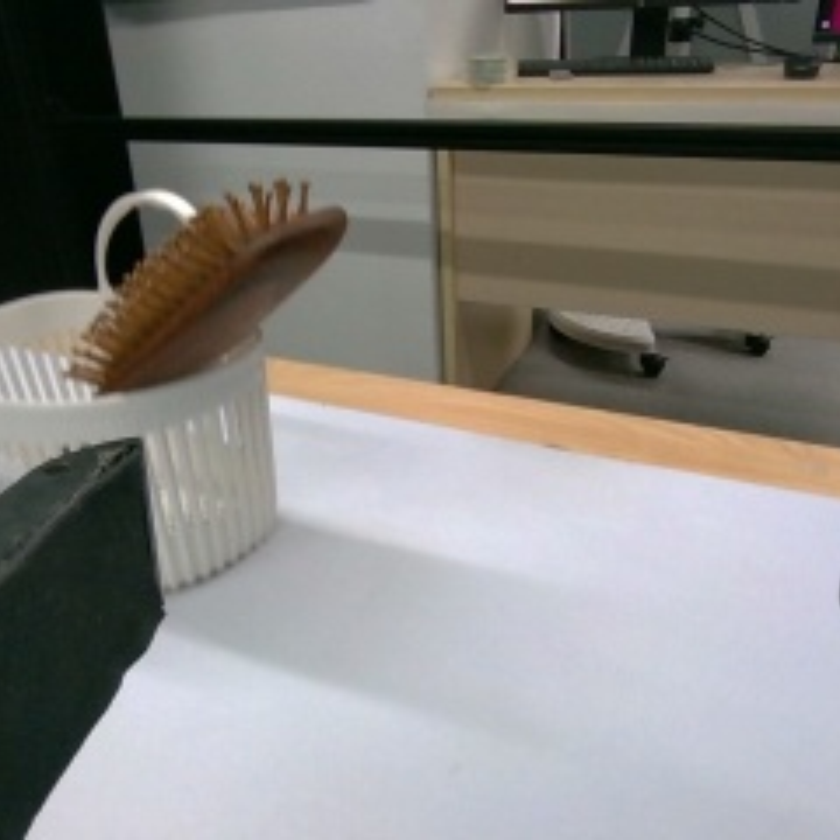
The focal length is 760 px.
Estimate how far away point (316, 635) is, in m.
0.312
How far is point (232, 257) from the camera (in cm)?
25.8
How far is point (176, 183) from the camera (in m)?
1.695
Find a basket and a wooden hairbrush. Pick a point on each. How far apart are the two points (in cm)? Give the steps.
Basket: pixel (19, 414), depth ≈ 28.5 cm
Wooden hairbrush: pixel (208, 285), depth ≈ 26.3 cm
Offset across the image ≈ 9.0 cm
Depth offset = 28.5 - 26.3 = 2.2 cm
Straight-line distance = sqrt(offset across the image^2 + depth offset^2) = sqrt(9.0^2 + 2.2^2) = 9.3 cm
